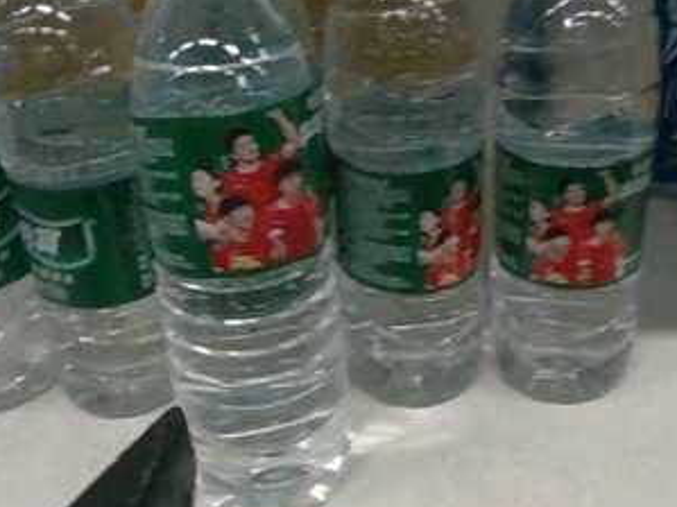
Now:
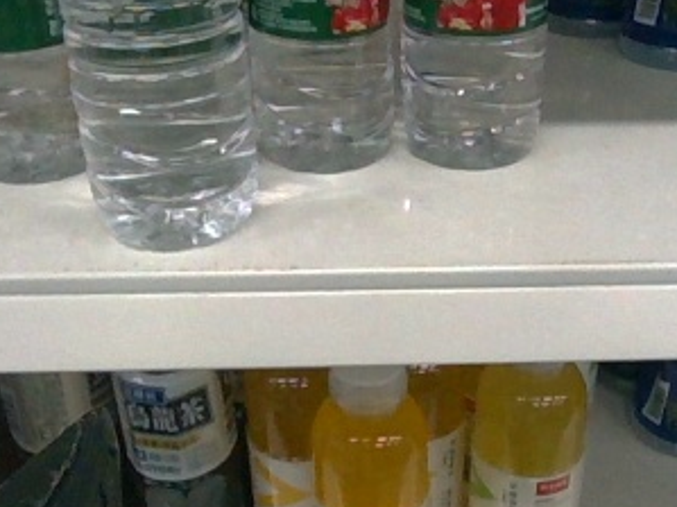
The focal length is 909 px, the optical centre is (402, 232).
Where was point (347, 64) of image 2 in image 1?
[440, 314]
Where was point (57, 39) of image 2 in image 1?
[150, 292]
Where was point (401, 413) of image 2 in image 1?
out of view
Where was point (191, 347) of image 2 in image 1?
out of view
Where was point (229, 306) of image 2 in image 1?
out of view
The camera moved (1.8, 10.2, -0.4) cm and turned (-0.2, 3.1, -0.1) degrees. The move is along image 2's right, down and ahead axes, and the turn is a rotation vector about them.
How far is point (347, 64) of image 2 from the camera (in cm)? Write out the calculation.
Same point in image 1: (440, 314)
Lens distortion: small
With the camera's turn undone = (440, 314) rotated by (0.2, -3.1, 0.1) degrees = (391, 311)
Shift in y = 311 - 64 = 247 px
Pixels from centre = 311 - 232 = 79 px
Depth = (focal length * move down - pixels from centre * move ahead) / shift = (909 * 10.2 - 79 * (-0.4)) / 247 = (9271.8 - (-31.6)) / 247 = 9303.4 / 247 = 37.7 cm
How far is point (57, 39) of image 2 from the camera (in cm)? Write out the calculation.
Same point in image 1: (150, 292)
Lens distortion: small
With the camera's turn undone = (150, 292) rotated by (0.2, -3.1, 0.1) degrees = (96, 289)
Shift in y = 289 - 39 = 250 px
Pixels from centre = 289 - 232 = 57 px
Depth = (focal length * move down - pixels from centre * move ahead) / shift = (909 * 10.2 - 57 * (-0.4)) / 250 = (9271.8 - (-22.8)) / 250 = 9294.6 / 250 = 37.2 cm
